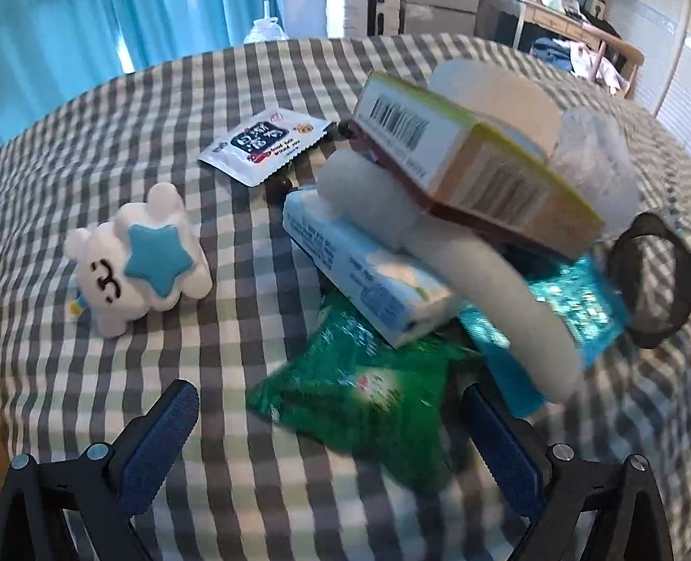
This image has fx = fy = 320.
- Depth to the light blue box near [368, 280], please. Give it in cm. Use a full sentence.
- As far as I can tell, the light blue box near [368, 280] is 9.7cm from the camera.
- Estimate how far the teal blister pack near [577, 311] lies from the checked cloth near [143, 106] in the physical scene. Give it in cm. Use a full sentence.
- The checked cloth near [143, 106] and the teal blister pack near [577, 311] sit about 32.0cm from each other.
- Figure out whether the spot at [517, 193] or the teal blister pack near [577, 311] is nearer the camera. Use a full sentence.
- Between the teal blister pack near [577, 311] and the spot at [517, 193], the one that comes first in depth is the spot at [517, 193].
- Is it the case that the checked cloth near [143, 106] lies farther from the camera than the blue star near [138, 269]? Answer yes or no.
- yes
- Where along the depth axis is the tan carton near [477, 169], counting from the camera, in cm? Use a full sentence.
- Measured from the camera, the tan carton near [477, 169] is 7.4cm away.
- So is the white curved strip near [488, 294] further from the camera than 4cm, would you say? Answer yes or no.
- yes
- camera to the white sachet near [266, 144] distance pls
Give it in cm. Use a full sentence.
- The white sachet near [266, 144] is at a depth of 16.4cm.
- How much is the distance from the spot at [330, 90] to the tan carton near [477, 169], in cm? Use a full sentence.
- The 3D distance between the spot at [330, 90] and the tan carton near [477, 169] comes to 17.9cm.
